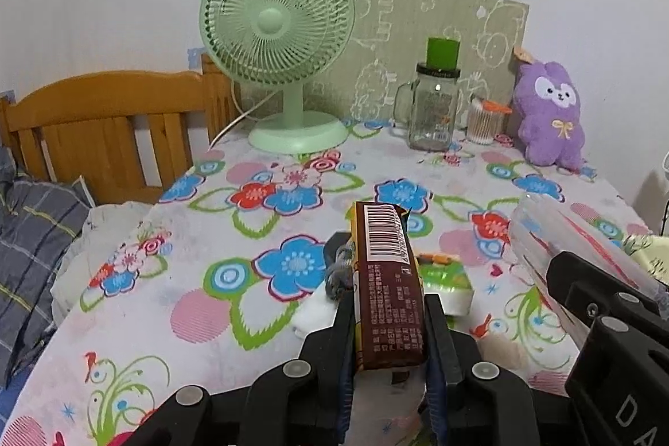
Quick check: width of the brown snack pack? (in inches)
0.8 inches
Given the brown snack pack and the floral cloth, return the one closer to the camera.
the brown snack pack
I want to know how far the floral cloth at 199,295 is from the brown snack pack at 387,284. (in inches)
9.6 inches
